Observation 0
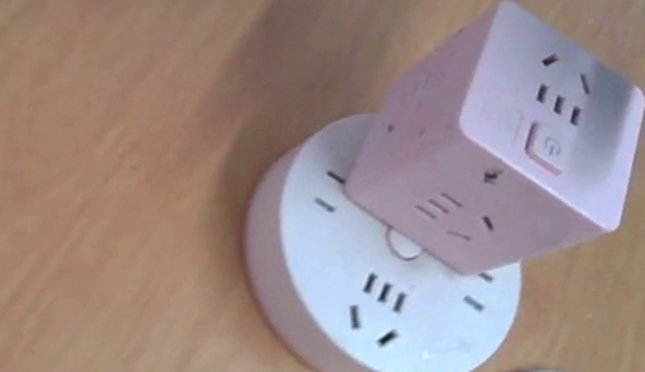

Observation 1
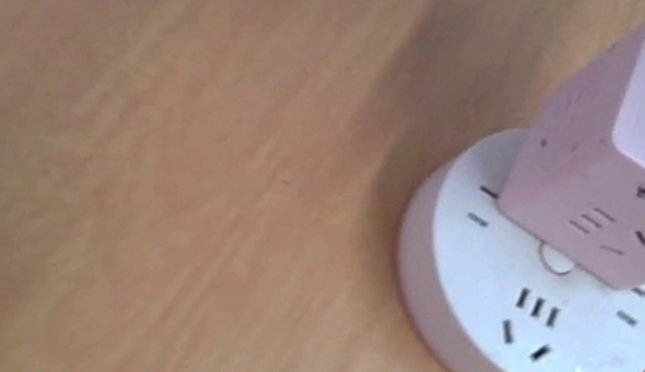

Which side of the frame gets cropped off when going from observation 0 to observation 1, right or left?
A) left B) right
B)
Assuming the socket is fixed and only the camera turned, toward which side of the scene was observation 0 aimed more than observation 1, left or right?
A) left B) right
B)
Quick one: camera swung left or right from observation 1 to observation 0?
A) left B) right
B)
